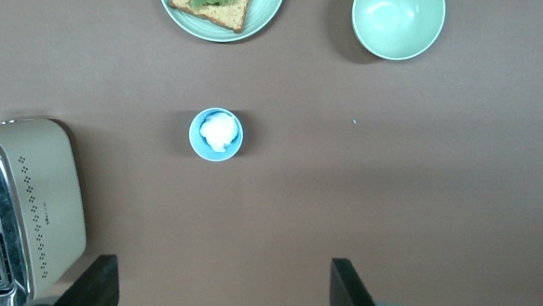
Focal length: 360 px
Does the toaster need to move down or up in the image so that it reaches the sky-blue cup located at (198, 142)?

up

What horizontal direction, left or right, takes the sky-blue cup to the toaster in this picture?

left

